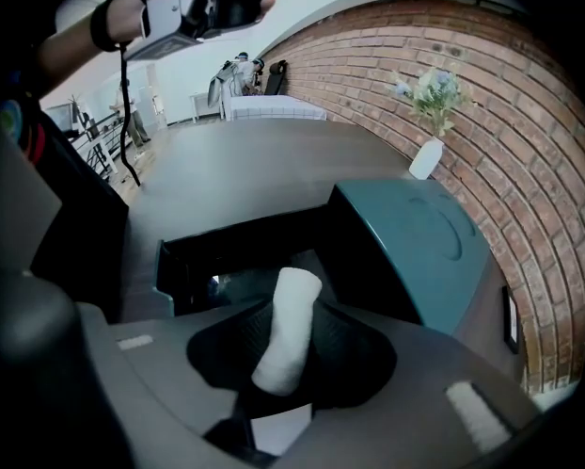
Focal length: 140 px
[request] The point at x=313, y=120 and the white roll near x=290, y=330: which of them is farther from the lens?
[reply] Between the point at x=313, y=120 and the white roll near x=290, y=330, the object deeper in the scene is the point at x=313, y=120.
[request] The open box near x=178, y=259 is how far from the camera in mm?
[reply] From the viewpoint of this photo, the open box near x=178, y=259 is 107 millimetres away.
[request] Need to know the nearer one: the point at x=420, y=219 or the point at x=418, y=262.
[reply] When the point at x=420, y=219 and the point at x=418, y=262 are compared by distance to the camera, the closer is the point at x=418, y=262.
[request] Of the point at x=361, y=134 and the point at x=212, y=128, which has the smaller depth?
[reply] Out of the point at x=361, y=134 and the point at x=212, y=128, closest to the camera is the point at x=212, y=128.
[request] Estimate how far from the lens the point at x=308, y=250 is. Give it in mm.
[reply] In this image, the depth of the point at x=308, y=250 is roughly 210 millimetres.
[request] Depth estimate for the point at x=186, y=148, please. Give it in mm.
[reply] Measured from the camera, the point at x=186, y=148 is 283 millimetres away.
[request] Let me check the distance from the point at x=418, y=262 to the white roll near x=290, y=330. Give it in mm.
[reply] The point at x=418, y=262 and the white roll near x=290, y=330 sit about 103 millimetres from each other.
